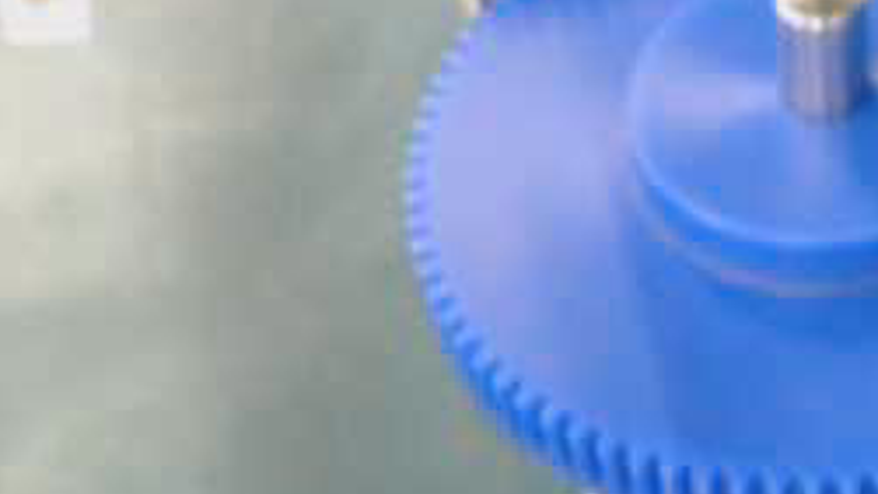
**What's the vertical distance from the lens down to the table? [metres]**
about 0.293 m

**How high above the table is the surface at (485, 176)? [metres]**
about 0.051 m

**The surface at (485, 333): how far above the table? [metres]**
about 0.051 m

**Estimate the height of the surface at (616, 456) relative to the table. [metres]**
about 0.050 m

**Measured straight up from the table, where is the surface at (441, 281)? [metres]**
about 0.051 m

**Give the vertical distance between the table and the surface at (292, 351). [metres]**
about 0.000 m

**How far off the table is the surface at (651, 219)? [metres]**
about 0.052 m

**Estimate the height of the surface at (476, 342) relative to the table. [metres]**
about 0.050 m

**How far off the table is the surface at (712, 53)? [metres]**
about 0.060 m

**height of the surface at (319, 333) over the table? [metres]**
about 0.000 m

